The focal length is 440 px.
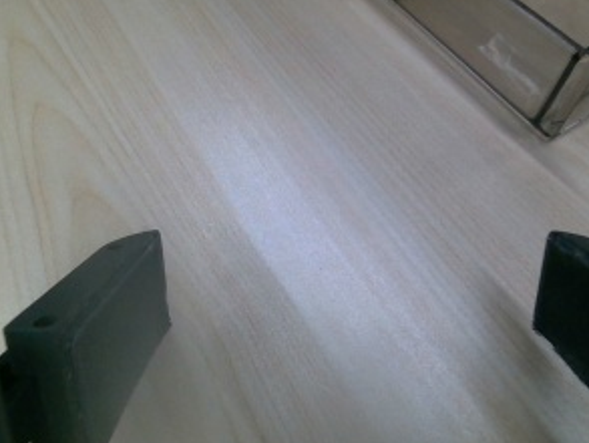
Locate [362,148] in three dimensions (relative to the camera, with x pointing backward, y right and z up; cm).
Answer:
(-13.0, 2.0, 2.2)

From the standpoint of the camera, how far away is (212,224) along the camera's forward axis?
122 millimetres

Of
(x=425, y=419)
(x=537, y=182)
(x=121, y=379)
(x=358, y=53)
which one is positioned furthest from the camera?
(x=358, y=53)

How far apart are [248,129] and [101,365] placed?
3.44 inches

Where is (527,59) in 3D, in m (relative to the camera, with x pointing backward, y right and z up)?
(-0.118, 0.065, 0.045)

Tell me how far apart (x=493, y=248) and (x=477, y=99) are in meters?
0.05

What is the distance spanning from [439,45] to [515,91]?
0.03m

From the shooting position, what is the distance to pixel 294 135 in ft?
0.44

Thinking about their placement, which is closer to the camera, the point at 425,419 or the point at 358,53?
the point at 425,419

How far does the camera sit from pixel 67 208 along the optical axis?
0.422 ft

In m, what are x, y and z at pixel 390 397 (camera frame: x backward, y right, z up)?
(-0.098, 0.022, -0.040)

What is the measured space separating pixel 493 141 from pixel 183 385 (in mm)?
108

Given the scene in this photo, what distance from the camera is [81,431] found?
6.2 centimetres

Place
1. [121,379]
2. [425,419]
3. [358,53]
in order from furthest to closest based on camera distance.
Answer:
[358,53] > [425,419] > [121,379]

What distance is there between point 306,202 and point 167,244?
1.57 inches

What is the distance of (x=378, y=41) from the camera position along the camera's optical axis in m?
0.15

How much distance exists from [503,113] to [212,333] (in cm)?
10.7

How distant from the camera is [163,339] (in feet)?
0.35

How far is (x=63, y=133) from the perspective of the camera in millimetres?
142

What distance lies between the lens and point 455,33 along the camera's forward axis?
14.2cm

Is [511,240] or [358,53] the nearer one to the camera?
[511,240]

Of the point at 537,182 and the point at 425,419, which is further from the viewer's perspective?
the point at 537,182

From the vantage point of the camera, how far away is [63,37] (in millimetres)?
164
